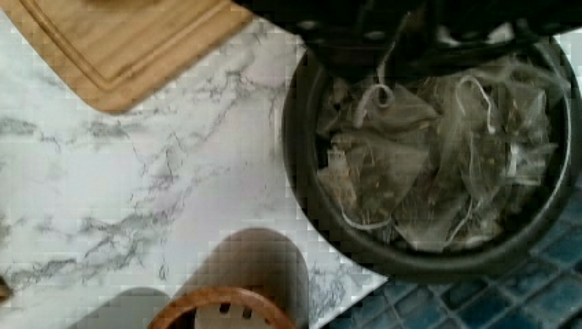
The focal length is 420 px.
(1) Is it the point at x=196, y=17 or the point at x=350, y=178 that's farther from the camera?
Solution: The farther one is the point at x=196, y=17.
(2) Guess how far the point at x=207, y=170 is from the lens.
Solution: Roughly 36.2 centimeters from the viewpoint.
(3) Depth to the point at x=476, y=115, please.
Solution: Roughly 21.6 centimeters from the viewpoint.
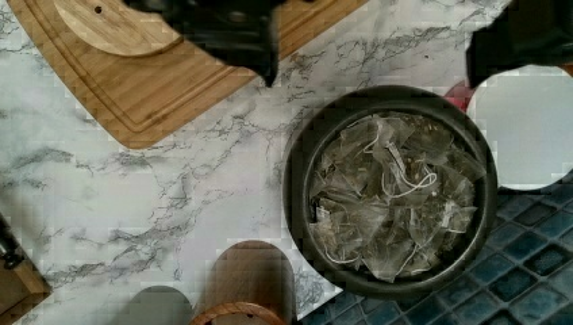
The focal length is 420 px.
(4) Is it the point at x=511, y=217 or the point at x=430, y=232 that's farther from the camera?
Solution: The farther one is the point at x=511, y=217.
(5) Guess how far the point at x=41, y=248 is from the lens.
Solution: Roughly 44.0 centimeters from the viewpoint.
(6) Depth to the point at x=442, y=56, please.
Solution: Roughly 43.2 centimeters from the viewpoint.
